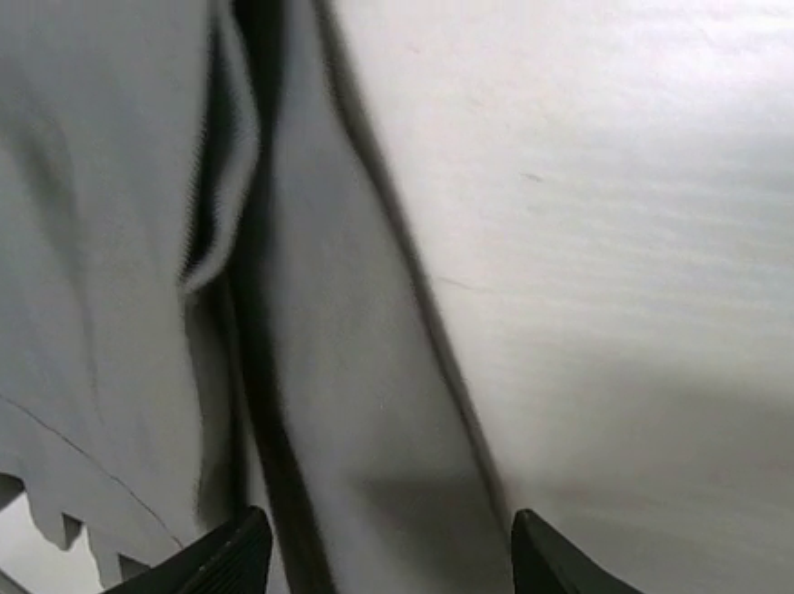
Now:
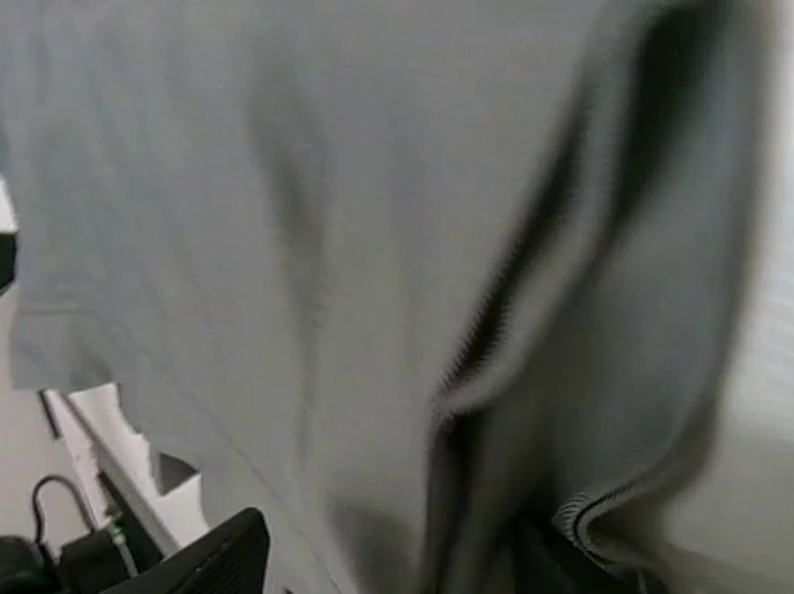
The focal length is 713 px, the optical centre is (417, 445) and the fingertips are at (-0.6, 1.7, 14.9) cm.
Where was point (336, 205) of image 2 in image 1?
[75, 165]
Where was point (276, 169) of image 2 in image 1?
[21, 147]
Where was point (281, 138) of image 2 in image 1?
[21, 122]
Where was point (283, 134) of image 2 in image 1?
[21, 119]
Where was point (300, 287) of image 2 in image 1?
[62, 240]
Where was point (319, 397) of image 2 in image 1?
[98, 329]
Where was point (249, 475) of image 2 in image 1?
[62, 447]
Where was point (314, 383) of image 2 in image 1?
[92, 319]
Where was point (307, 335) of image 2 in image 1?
[77, 281]
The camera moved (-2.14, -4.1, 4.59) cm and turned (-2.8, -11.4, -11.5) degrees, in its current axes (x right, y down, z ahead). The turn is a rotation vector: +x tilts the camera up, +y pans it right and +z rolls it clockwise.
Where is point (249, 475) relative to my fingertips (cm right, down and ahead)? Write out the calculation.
In image 1: (62, 447)
Lens distortion: small
Without the rotation = (62, 447) rotated by (2.8, 11.4, 11.5) degrees = (233, 361)
Disparity in y = 361 - 475 = -114 px
Pixels from centre = 361 - 445 = -84 px
Depth = (focal length * move down - pixels from centre * move ahead) / disparity = (713 * (-4.1) - (-84) * 4.59) / (-114) = (-2923.3 - (-385.56)) / (-114) = -2537.74 / (-114) = 22.3 cm
Right of the camera = (x - centre x) * depth / focal length = (249 - 417) * 22.3 / 713 = -5.3 cm
Down from the camera = (y - centre y) * depth / focal length = (475 - 445) * 22.3 / 713 = 0.9 cm
From the fingertips = (right, down, depth) - fingertips = (-5.3, 0.9, 22.3) - (-0.6, 1.7, 14.9) = (-4.7, -0.8, 7.4) cm
Between the fingers? no
